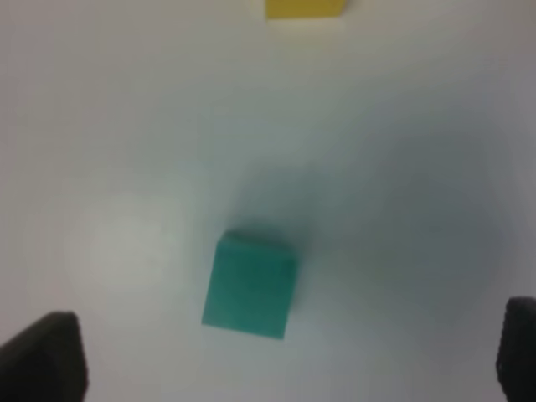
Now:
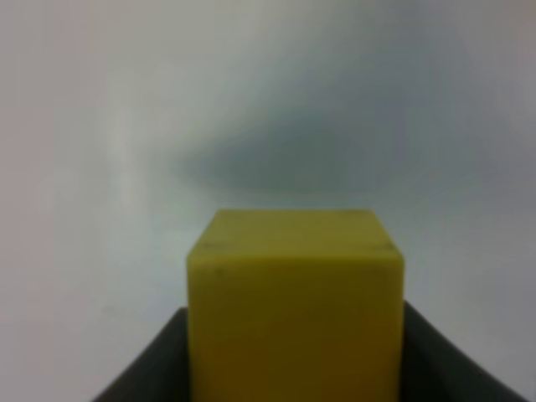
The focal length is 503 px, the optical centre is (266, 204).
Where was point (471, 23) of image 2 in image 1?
out of view
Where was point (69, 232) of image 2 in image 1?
out of view
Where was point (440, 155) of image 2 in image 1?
[119, 23]
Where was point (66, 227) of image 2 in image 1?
out of view
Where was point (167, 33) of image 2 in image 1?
out of view
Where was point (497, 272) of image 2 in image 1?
[159, 120]
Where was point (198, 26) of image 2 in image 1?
out of view
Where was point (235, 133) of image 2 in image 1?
out of view
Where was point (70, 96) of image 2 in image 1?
out of view
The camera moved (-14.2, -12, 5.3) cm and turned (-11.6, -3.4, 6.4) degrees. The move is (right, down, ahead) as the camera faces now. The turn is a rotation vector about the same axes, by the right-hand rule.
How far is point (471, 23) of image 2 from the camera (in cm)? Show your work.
Same point in image 1: out of view, so can't triangulate
Depth by eye: about 18.4 cm
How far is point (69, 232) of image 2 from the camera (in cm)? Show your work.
Same point in image 1: out of view, so can't triangulate
Depth by eye: about 20.7 cm
